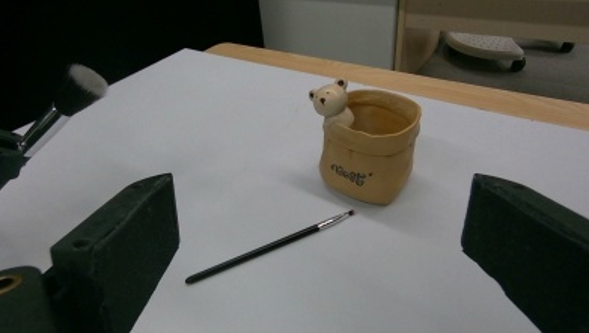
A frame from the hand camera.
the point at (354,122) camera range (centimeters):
30.6
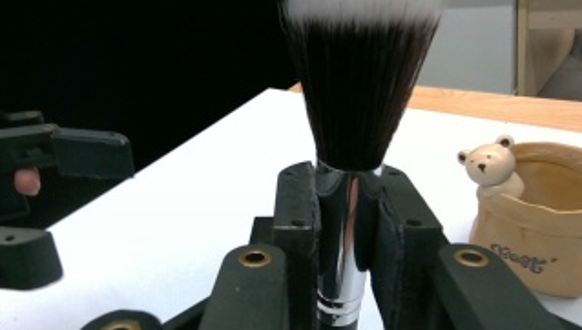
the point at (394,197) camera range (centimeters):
8.7
